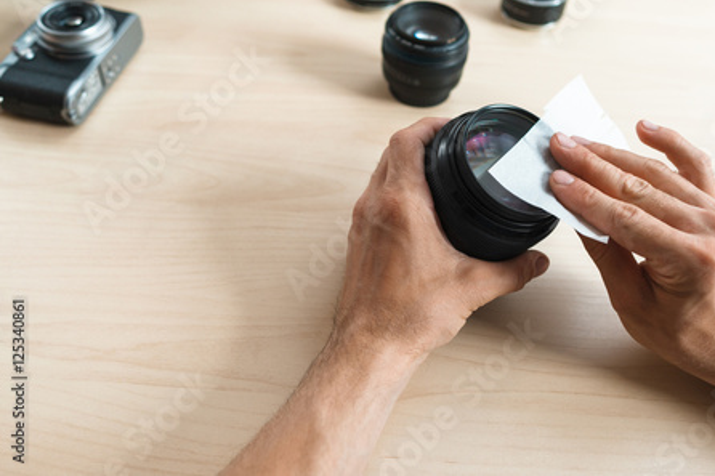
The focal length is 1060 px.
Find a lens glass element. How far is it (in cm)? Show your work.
Location: (494, 149)
Opposite edges: (492, 111), (500, 202)
Size in pixels = sqrt((500 - 492)^2 + (202 - 111)^2) = 91 px
Actual size: about 6.2 cm
Distance = focal length * actual size / size in pixels = 1060 * 6.2 / 91 = 72.2 cm
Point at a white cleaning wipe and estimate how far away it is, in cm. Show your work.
Location: (539, 157)
Opposite edges: (529, 202), (589, 88)
Size in pixels = sqrt((589 - 529)^2 + (202 - 88)^2) = 129 px
Actual size: about 8.6 cm
Distance = focal length * actual size / size in pixels = 1060 * 8.6 / 129 = 70.7 cm
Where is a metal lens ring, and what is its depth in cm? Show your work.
Location: (74, 28)
Opposite edges: (36, 28), (113, 29)
Size in pixels = sqrt((113 - 36)^2 + (29 - 28)^2) = 77 px
Actual size: about 6.2 cm
Distance = focal length * actual size / size in pixels = 1060 * 6.2 / 77 = 85.4 cm
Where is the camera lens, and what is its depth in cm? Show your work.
Location: (478, 191)
Opposite edges: (468, 112), (499, 260)
Size in pixels = sqrt((499 - 468)^2 + (260 - 112)^2) = 151 px
Actual size: about 9.9 cm
Distance = focal length * actual size / size in pixels = 1060 * 9.9 / 151 = 69.5 cm
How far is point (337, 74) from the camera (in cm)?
92.4
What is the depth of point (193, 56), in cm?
92.0
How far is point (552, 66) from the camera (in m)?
0.955
